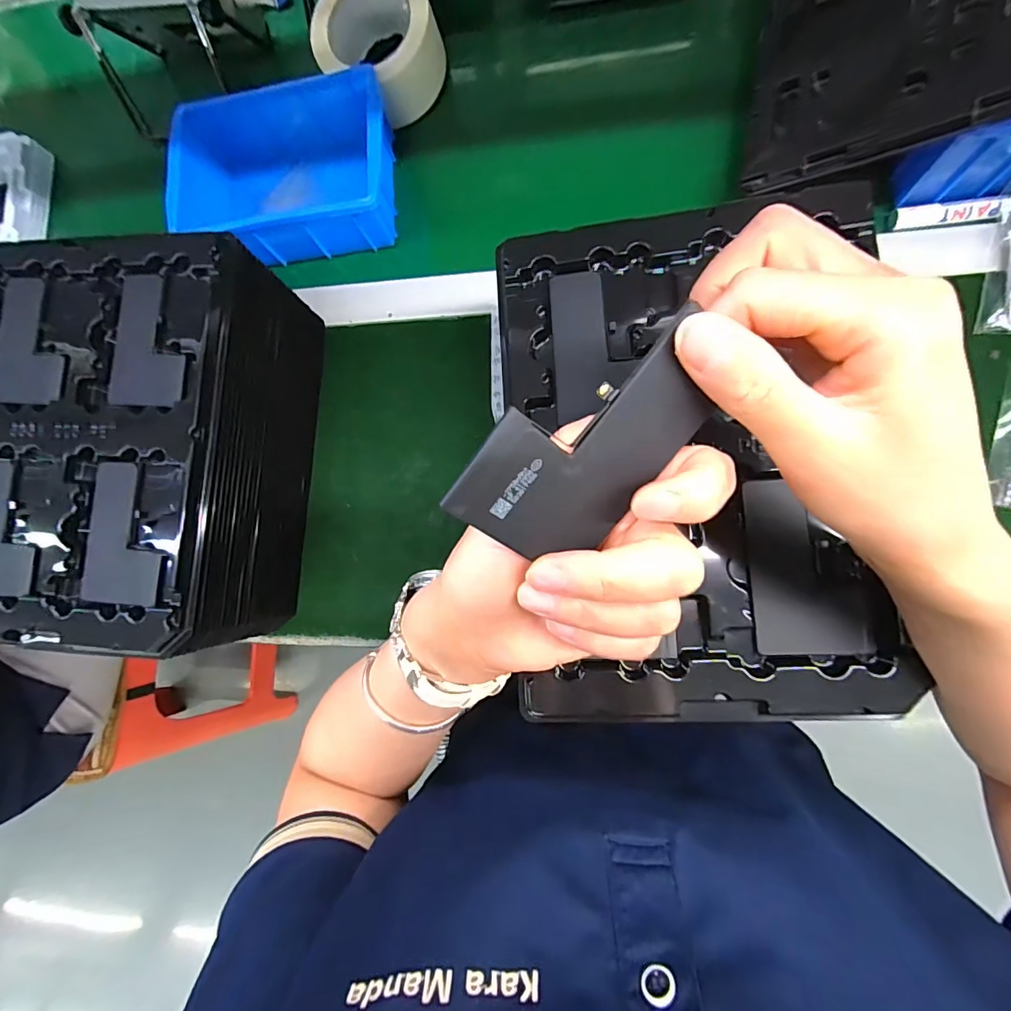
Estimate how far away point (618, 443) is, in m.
0.151
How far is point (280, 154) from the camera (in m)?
0.411
